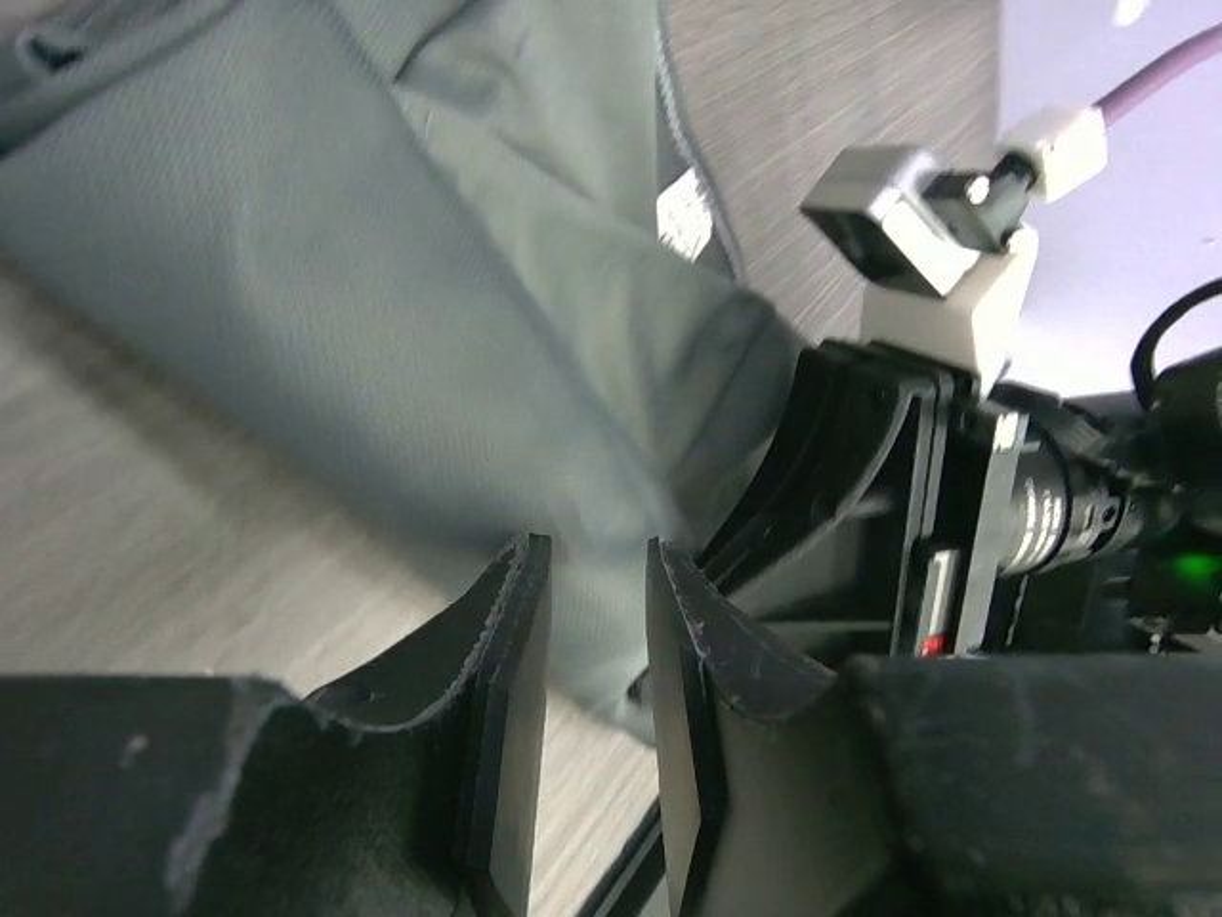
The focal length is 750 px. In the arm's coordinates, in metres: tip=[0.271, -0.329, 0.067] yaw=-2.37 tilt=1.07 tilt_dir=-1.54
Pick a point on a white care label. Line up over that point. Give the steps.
White care label: pixel (684, 214)
Spot straight below the gripper: (478, 526)
Error right in the image ≈ 0.104 m
Error up in the image ≈ 0.081 m
Image right, in the arm's axes = (cos(yaw), sin(yaw)) = (cos(-2.37), sin(-2.37)) = (-0.717, -0.697)
Image up, in the arm's axes = (-sin(yaw), cos(yaw)) = (0.697, -0.717)
Move = error right × image right + error up × image up = 0.104 × (-0.717, -0.697) + 0.081 × (0.697, -0.717) = (-0.018, -0.131) m
Target = tip + move = (0.271, -0.329) + (-0.018, -0.131) = (0.253, -0.460) m
Length of the move = √((-0.018)² + (-0.131)²) = 0.132 m
Lined up to begin with (within 0.02 m)? 0.132 ≥ 0.02, so no
